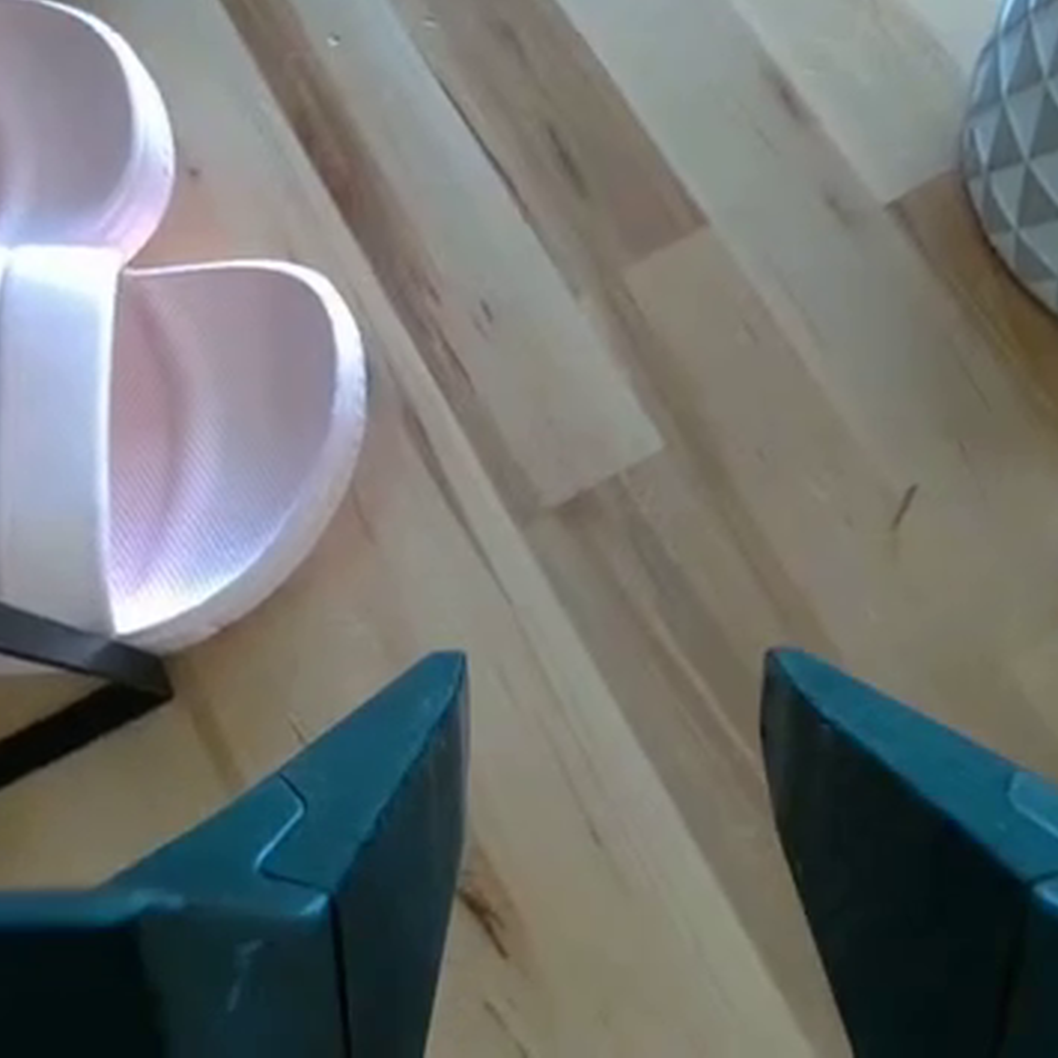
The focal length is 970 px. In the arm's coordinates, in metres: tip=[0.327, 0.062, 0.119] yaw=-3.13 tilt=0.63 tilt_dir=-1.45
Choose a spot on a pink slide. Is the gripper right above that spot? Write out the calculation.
Pink slide: pixel (46, 421)
Spot straight below the gripper: (623, 742)
Gap right in the image ≈ -0.115 m
Gap up in the image ≈ 0.060 m
Image right, in the arm's axes = (cos(yaw), sin(yaw)) = (cos(-3.13), sin(-3.13)) = (-1.000, -0.012)
Image up, in the arm's axes = (-sin(yaw), cos(yaw)) = (0.012, -1.000)
Move = gap right · image right + gap up · image up = -0.115 · (-1.000, -0.012) + 0.060 · (0.012, -1.000) = (0.116, -0.059) m
Goal = tip + move = (0.327, 0.062) + (0.116, -0.059) = (0.443, 0.003) m
Length of the move = √(0.116² + (-0.059)²) = 0.130 m
Lined up (within 0.02 m)? 0.130 ≥ 0.02, so no
